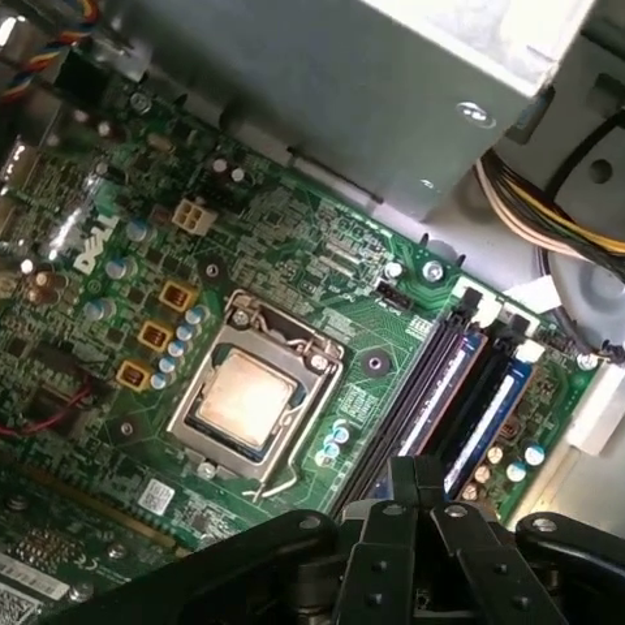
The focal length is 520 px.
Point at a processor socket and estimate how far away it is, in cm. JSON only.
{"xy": [262, 384], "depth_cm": 20.4}
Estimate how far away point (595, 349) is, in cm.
20.5
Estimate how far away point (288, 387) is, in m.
0.20
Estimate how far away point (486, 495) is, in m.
0.21
